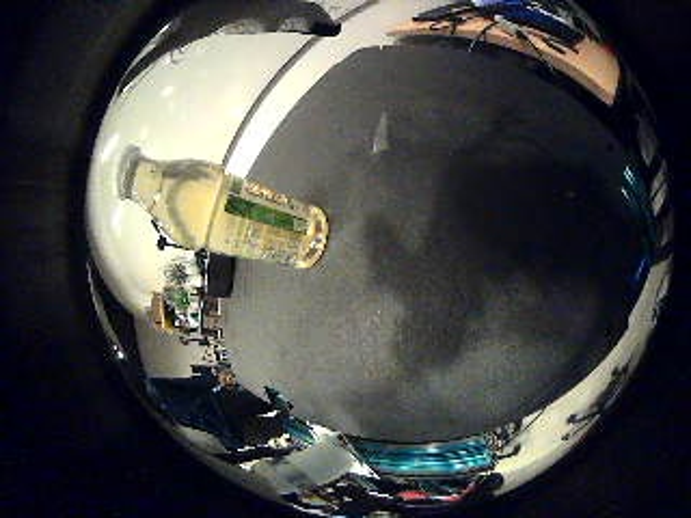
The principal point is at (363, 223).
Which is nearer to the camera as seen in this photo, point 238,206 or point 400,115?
point 238,206

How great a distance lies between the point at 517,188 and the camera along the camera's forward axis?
0.09 m

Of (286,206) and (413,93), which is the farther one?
(413,93)

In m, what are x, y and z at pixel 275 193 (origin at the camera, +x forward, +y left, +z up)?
(0.144, 0.093, 0.027)

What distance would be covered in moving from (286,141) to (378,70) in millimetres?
311

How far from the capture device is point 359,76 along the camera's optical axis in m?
0.30

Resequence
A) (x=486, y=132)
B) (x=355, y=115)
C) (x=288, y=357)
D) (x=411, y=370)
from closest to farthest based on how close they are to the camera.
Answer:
(x=411, y=370)
(x=486, y=132)
(x=288, y=357)
(x=355, y=115)

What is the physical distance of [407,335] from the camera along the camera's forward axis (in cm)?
10.1

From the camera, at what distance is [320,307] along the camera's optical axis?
0.492 feet

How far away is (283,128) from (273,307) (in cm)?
60.6

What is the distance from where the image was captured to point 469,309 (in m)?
0.09

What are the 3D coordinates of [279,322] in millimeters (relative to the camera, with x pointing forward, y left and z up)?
(181, 124, -136)

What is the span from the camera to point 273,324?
189 millimetres

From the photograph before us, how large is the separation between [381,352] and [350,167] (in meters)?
0.19

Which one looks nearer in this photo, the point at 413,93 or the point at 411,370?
the point at 411,370

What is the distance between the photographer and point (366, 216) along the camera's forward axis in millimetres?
154

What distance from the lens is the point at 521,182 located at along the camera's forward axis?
0.288 feet

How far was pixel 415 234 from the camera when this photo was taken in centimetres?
12.3

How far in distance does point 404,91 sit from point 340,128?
11.4cm

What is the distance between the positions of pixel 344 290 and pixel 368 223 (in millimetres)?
65

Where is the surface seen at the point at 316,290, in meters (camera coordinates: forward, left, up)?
(0.160, 0.059, -0.072)

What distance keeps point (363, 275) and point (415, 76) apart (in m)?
0.28

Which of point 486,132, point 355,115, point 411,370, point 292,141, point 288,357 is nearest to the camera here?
point 411,370
